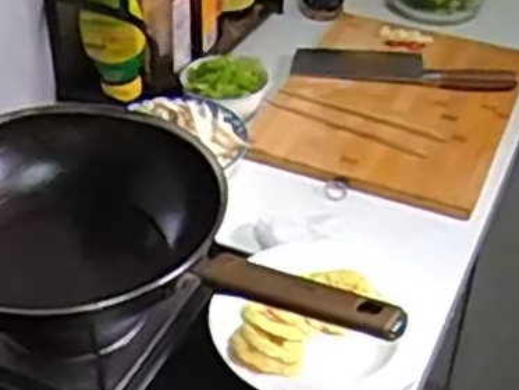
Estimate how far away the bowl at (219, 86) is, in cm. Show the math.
Endpoints: (188, 64), (263, 99)
Real size ≈ 10.7 cm
Size in pixels = √((263 - 188)² + (99 - 64)²) = 83 px
Focal length ≈ 910 px
Distance = focal length × real size / size in pixels = 910 × 10.7 / 83 = 117.3 cm
